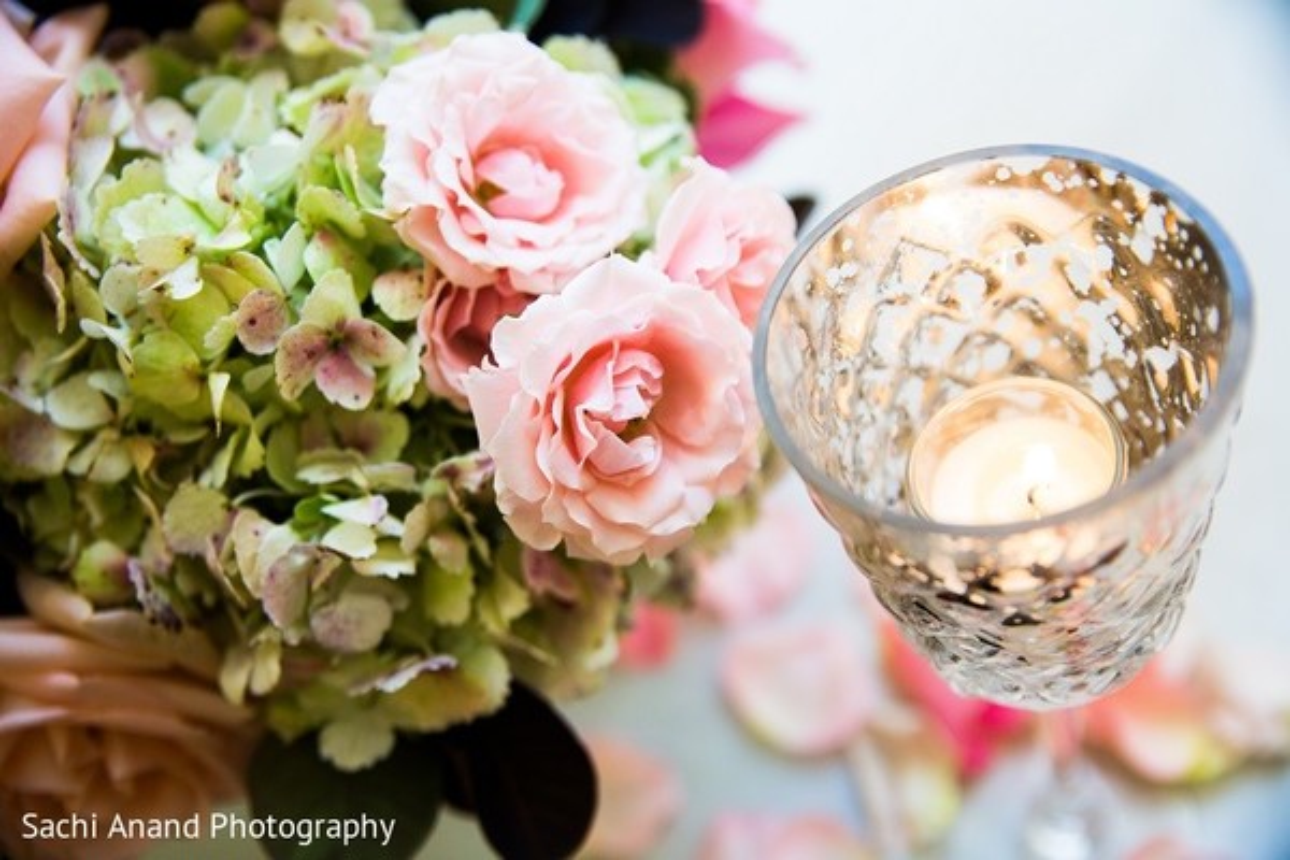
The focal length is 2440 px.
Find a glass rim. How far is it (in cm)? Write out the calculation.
Position in the image: (1131, 480)
Edges: (753, 385), (1252, 317)
Size in pixels = sqrt((1252 - 753)**2 + (385 - 317)**2) = 504 px
True size ~ 7.9 cm
Distance from the camera = focal length * true size / size in pixels = 2440 * 7.9 / 504 = 38.2 cm
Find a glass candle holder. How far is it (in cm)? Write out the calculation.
Position in the image: (1056, 426)
Edges: (979, 151), (1056, 706)
Size in pixels = sqrt((1056 - 979)**2 + (706 - 151)**2) = 560 px
True size ~ 9.9 cm
Distance from the camera = focal length * true size / size in pixels = 2440 * 9.9 / 560 = 43.1 cm
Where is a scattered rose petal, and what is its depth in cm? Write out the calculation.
Position in the image: (949, 706)
Edges: (878, 628), (998, 749)
Size in pixels = sqrt((998 - 878)**2 + (749 - 628)**2) = 170 px
True size ~ 3.9 cm
Distance from the camera = focal length * true size / size in pixels = 2440 * 3.9 / 170 = 56.0 cm
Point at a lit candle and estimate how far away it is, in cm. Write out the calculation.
Position in the image: (1013, 454)
Edges: (910, 474), (1121, 435)
Size in pixels = sqrt((1121 - 910)**2 + (474 - 435)**2) = 215 px
True size ~ 3.9 cm
Distance from the camera = focal length * true size / size in pixels = 2440 * 3.9 / 215 = 44.3 cm
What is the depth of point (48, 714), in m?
0.447
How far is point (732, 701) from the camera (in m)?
0.576
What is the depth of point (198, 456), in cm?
44.4
